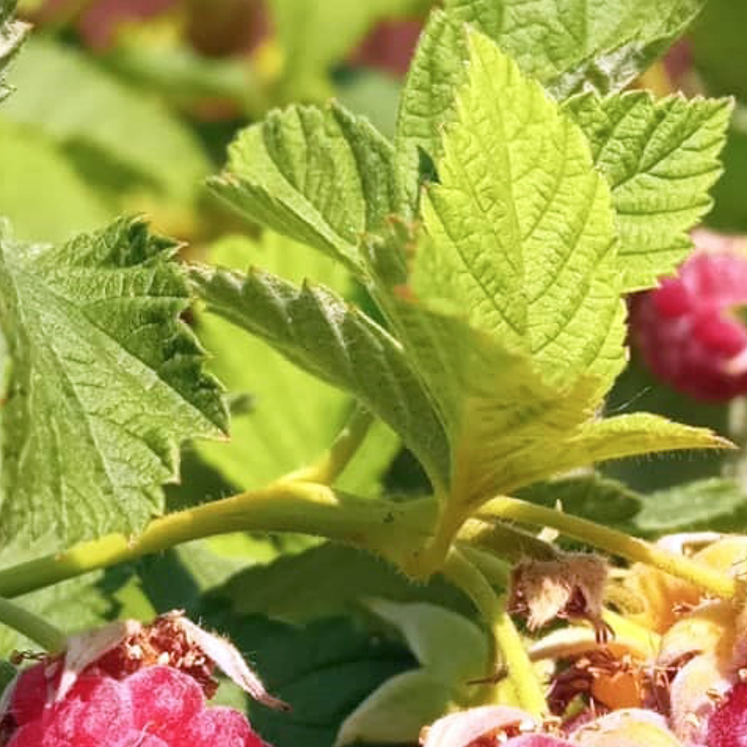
depth from camera for the leaf stem @ [614, 545]
I need it in cm. Return JSON. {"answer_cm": 14}
